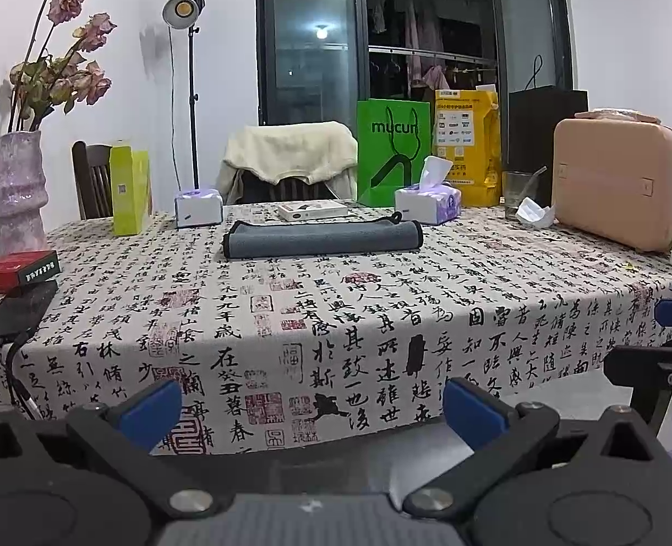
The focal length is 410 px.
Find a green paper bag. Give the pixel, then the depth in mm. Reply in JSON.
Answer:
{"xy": [392, 155], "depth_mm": 982}

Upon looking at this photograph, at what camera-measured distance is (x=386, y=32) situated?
3.27 m

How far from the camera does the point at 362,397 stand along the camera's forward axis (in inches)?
15.38

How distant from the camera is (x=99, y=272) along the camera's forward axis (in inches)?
20.81

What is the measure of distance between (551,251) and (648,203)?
223 millimetres

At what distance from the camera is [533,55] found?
8.228ft

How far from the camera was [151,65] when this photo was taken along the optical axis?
178.5 cm

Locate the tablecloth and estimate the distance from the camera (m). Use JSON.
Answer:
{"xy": [315, 332], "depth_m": 0.364}

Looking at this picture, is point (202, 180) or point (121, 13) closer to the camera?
point (121, 13)

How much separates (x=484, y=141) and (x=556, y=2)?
8.700ft

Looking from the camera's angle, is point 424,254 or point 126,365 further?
point 424,254

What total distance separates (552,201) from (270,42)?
2.02 meters

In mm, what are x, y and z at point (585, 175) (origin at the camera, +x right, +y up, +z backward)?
(504, 196, -700)

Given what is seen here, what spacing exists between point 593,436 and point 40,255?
666mm

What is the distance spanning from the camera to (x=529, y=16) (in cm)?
240.9

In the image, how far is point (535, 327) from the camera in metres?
0.42

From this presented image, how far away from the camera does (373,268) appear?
1.751 feet

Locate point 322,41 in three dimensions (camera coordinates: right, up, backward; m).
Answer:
(-0.069, 1.441, -2.269)

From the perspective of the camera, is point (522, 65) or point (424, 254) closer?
point (424, 254)
